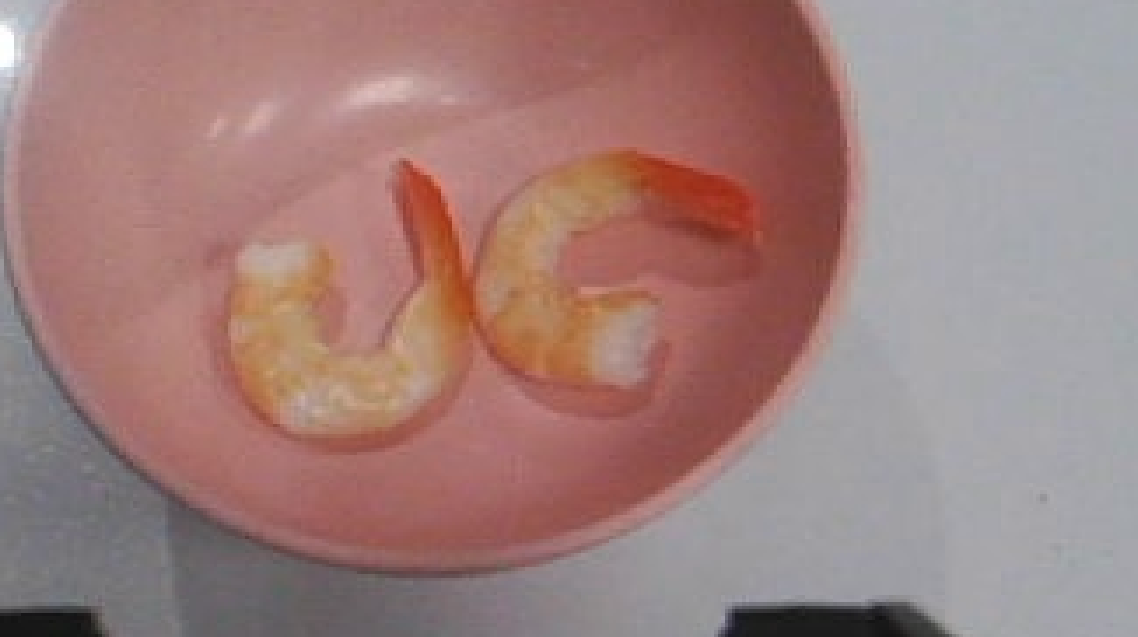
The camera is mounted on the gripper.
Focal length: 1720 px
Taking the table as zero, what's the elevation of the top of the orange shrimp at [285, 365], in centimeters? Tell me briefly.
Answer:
The top of the orange shrimp at [285, 365] is 1.6cm above the table.
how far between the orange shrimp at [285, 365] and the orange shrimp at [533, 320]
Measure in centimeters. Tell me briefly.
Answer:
The distance separating the orange shrimp at [285, 365] and the orange shrimp at [533, 320] is roughly 4.6cm.
